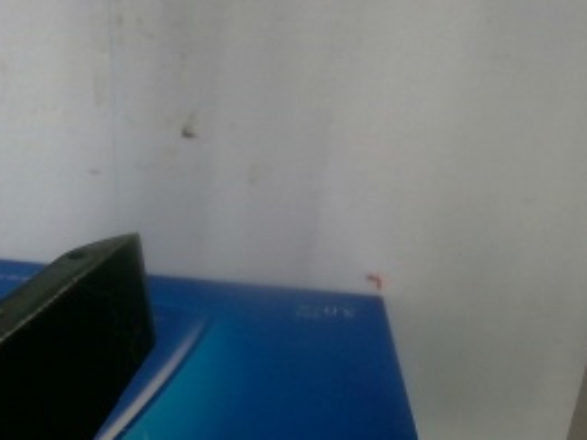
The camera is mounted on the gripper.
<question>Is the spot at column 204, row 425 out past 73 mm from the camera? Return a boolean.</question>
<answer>True</answer>
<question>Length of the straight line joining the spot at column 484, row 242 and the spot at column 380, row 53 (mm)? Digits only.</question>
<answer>124</answer>
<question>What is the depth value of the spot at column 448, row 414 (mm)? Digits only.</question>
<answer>314</answer>
